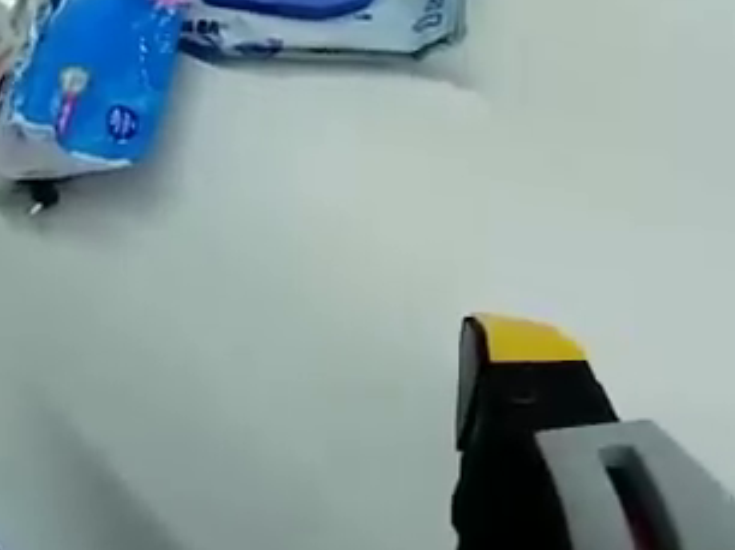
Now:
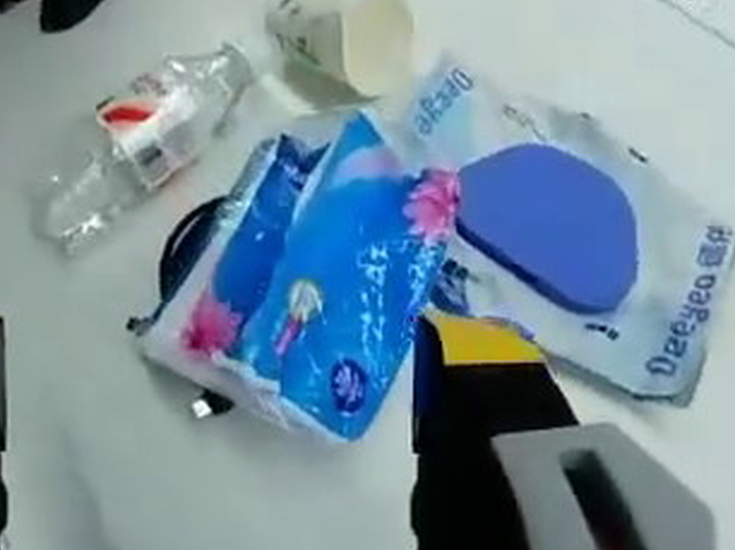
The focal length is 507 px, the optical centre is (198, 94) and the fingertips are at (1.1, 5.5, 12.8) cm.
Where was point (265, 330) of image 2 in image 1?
[44, 107]
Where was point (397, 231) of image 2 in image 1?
[145, 12]
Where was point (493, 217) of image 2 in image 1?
out of view
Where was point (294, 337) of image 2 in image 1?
[72, 110]
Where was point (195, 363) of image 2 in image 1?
[8, 162]
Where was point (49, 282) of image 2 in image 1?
out of view
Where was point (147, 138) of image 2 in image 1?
out of view
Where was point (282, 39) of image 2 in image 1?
out of view
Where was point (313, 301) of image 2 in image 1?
[83, 79]
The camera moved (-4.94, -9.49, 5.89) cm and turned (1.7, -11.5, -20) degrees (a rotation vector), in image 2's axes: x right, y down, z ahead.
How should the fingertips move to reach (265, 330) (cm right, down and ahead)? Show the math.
In image 1: (44, 107)
Lens distortion: too large to triangulate
Estimated depth ~ 17.2 cm
Right of the camera ~ 2.5 cm
Down from the camera ~ 8.7 cm
From the fingertips = (right, down, depth) - fingertips = (2.5, 8.7, 17.2) - (1.1, 5.5, 12.8) = (1.4, 3.2, 4.4) cm
Between the fingers? no
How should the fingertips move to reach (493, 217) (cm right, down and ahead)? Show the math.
In image 1: out of view, so can't triangulate
Estimated depth ~ 20.6 cm
Right of the camera ~ 14.0 cm
Down from the camera ~ 5.8 cm
From the fingertips = (right, down, depth) - fingertips = (14.0, 5.8, 20.6) - (1.1, 5.5, 12.8) = (12.9, 0.3, 7.8) cm
Between the fingers? no
